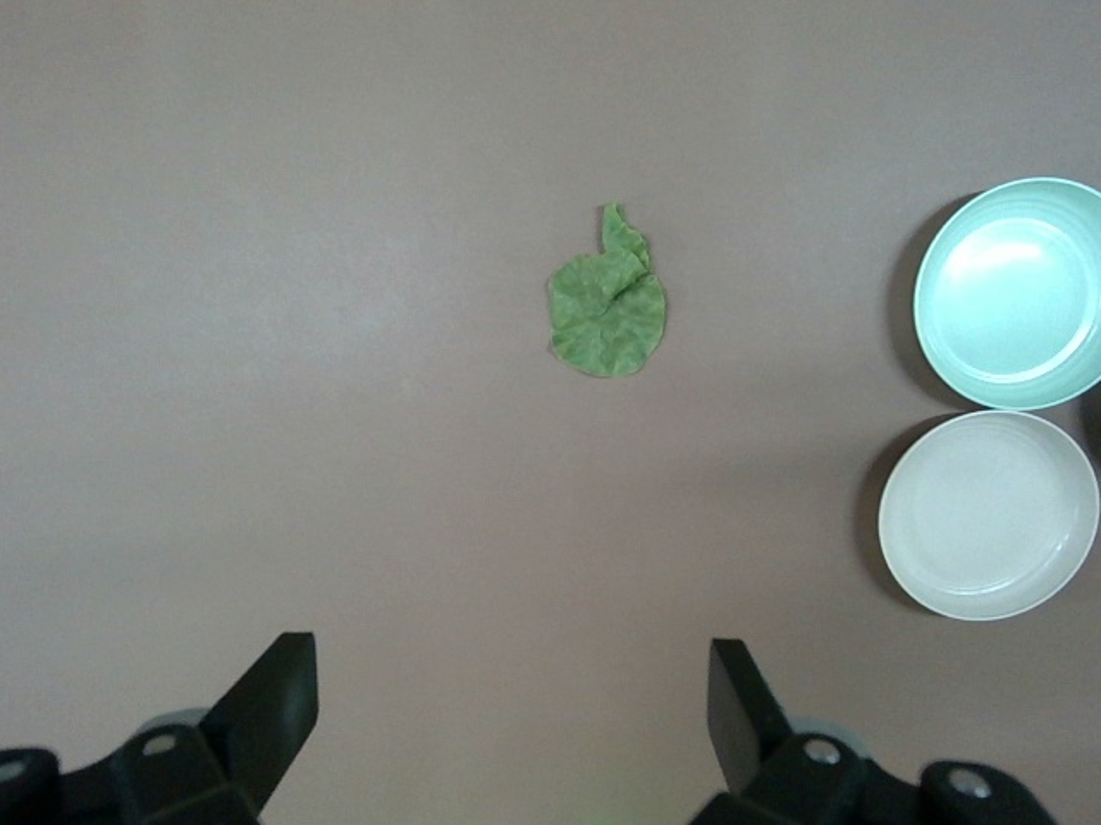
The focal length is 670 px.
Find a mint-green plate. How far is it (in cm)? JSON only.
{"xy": [1007, 310], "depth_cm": 58.9}
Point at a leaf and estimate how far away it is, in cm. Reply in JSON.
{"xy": [606, 296], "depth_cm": 58.6}
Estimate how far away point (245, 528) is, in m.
0.636
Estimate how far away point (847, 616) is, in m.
0.640
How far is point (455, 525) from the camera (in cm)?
63.2
